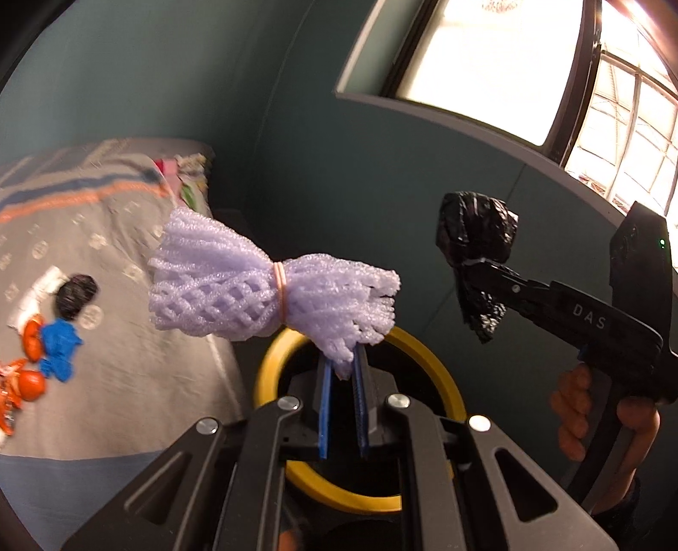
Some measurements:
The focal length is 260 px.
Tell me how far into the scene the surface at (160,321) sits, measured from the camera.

about 102 millimeters

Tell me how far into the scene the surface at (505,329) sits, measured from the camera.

about 347 millimeters

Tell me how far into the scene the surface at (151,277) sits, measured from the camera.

about 364 millimeters

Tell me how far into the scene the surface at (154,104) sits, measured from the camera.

about 960 millimeters

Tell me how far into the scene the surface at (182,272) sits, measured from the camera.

about 103 millimeters

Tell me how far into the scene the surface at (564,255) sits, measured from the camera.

about 266 millimeters

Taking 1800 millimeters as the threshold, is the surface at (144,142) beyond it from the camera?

no

